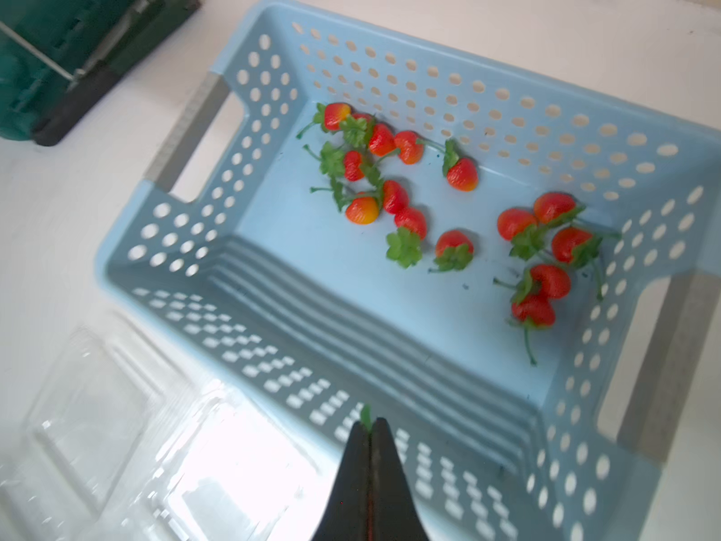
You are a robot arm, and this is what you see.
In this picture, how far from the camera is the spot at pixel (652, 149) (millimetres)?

161 millimetres

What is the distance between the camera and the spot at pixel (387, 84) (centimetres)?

21.3 centimetres

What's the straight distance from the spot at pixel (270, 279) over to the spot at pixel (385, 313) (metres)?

0.096 metres

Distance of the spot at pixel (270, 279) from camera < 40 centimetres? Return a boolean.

True

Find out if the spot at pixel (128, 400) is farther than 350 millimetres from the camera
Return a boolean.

False

